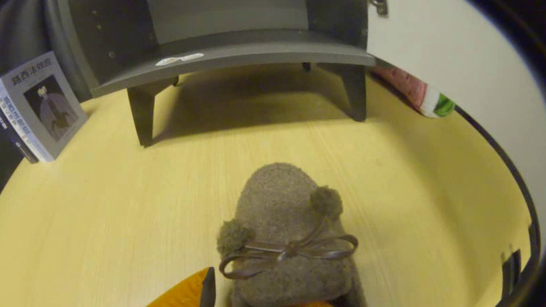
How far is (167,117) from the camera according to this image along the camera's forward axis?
0.339m

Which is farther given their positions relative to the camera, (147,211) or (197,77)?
(197,77)

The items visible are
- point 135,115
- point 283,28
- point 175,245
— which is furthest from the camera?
point 283,28

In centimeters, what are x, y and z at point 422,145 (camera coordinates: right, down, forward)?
(24.3, -2.6, 30.1)

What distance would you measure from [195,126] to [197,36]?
0.242m

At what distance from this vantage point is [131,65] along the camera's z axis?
23.8 cm

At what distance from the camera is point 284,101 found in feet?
1.218

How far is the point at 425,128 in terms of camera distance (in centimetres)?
34.4

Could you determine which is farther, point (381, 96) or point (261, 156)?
point (381, 96)

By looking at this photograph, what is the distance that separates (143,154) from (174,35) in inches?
12.39

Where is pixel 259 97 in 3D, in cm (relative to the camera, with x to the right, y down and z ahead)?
(-2.1, -11.4, 38.1)

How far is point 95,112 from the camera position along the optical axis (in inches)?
15.68

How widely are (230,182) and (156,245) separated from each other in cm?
10.8

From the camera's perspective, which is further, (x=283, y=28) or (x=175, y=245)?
(x=283, y=28)

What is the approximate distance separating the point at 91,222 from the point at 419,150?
0.461 metres

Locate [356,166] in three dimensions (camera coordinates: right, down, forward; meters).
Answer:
(0.102, 0.015, 0.256)

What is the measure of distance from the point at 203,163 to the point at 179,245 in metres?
0.116

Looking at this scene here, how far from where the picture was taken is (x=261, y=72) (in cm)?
48.7

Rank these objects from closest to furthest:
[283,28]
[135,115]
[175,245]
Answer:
[175,245], [135,115], [283,28]

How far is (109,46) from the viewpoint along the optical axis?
0.643ft

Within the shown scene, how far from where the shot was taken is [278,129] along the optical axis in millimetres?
308

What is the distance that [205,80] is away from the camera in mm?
458

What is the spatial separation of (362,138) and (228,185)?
7.84 inches
